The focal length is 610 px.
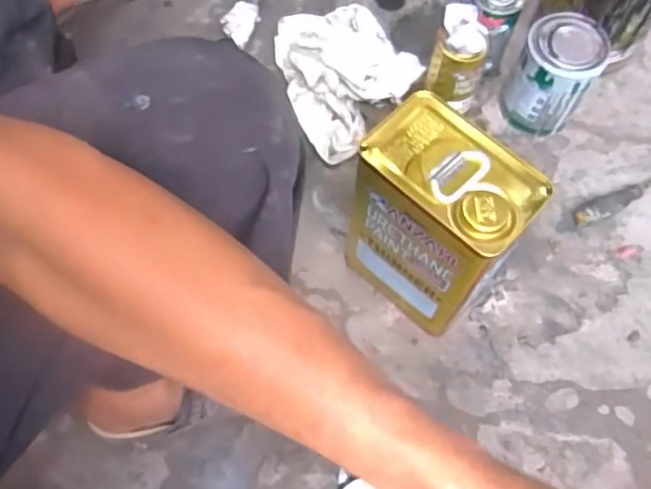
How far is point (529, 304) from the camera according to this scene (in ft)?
2.54

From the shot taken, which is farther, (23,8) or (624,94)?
(624,94)

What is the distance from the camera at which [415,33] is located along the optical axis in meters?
0.97

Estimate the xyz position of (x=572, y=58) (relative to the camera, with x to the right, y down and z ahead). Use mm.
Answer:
(311, -234, 775)

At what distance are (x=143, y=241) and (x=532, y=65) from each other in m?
0.67

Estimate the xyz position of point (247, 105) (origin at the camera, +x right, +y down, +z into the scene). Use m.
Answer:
(-0.042, -0.074, 0.329)

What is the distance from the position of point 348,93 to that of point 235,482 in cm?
53.2

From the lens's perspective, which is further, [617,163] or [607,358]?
[617,163]

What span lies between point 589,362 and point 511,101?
365mm

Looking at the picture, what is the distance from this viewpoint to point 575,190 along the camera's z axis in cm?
83.8

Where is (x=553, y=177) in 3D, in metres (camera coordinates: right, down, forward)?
(0.317, -0.093, 0.847)

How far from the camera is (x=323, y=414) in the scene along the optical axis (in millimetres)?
260

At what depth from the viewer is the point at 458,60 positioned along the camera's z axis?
77.9 cm

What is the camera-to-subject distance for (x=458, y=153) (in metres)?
0.58

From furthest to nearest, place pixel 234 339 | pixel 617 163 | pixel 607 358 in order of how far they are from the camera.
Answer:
pixel 617 163 > pixel 607 358 > pixel 234 339

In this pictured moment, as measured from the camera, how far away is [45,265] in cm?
25.7

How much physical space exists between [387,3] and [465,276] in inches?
22.52

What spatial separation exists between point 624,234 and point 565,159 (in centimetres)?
13.1

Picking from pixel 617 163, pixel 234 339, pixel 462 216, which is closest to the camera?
pixel 234 339

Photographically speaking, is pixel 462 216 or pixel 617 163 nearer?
pixel 462 216

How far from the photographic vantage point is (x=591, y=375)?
73.7 cm

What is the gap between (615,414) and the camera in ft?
2.37

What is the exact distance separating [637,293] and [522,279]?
0.491 ft
